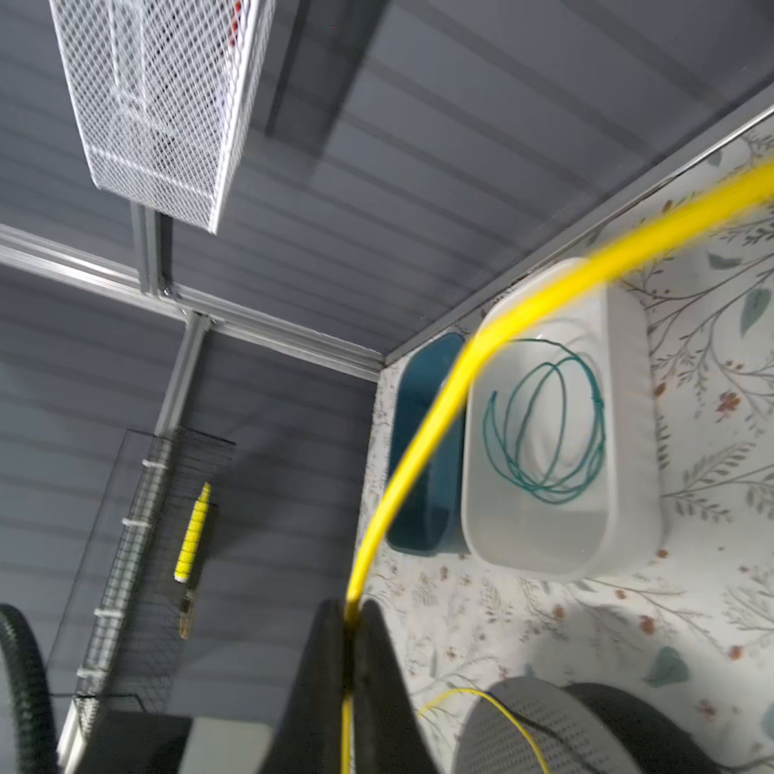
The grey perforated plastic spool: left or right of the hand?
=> Right
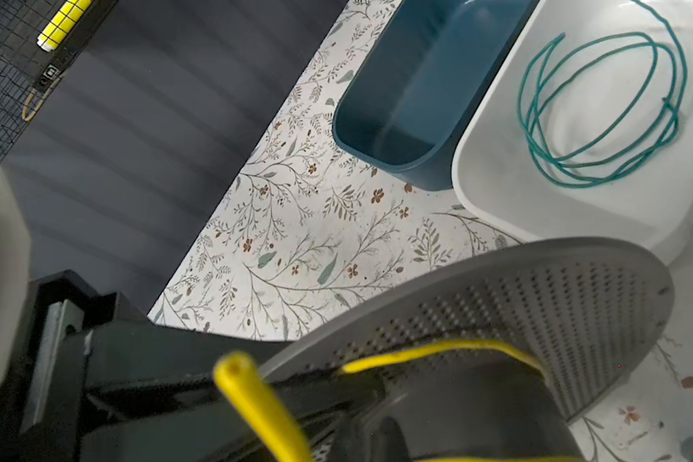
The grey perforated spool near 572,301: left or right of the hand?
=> Right
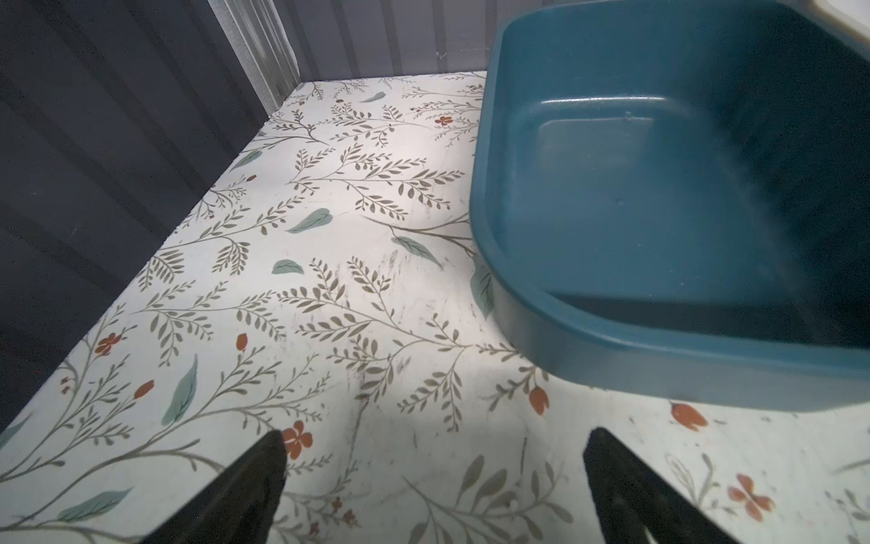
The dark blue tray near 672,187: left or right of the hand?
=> Right
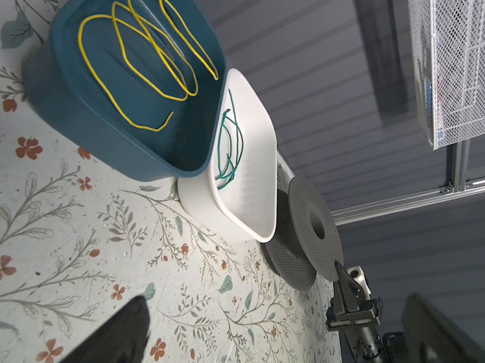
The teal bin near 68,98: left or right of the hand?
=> Left
